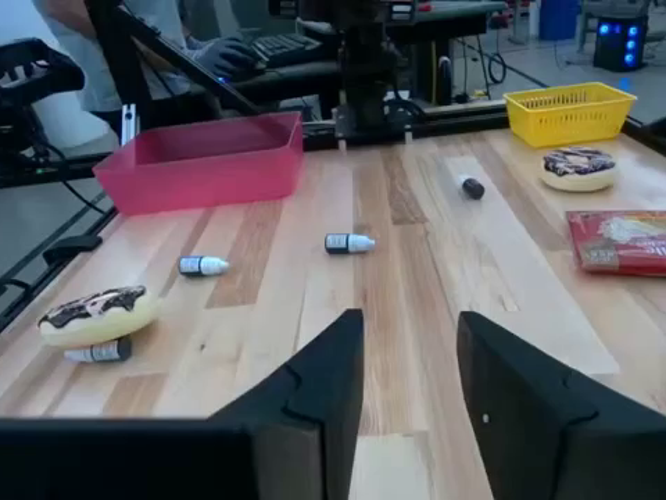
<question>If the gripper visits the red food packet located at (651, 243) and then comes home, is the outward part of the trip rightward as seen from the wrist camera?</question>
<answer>Yes.</answer>
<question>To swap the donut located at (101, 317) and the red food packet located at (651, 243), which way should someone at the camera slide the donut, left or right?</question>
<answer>Right.</answer>
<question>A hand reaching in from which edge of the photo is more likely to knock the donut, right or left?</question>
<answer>Left.</answer>
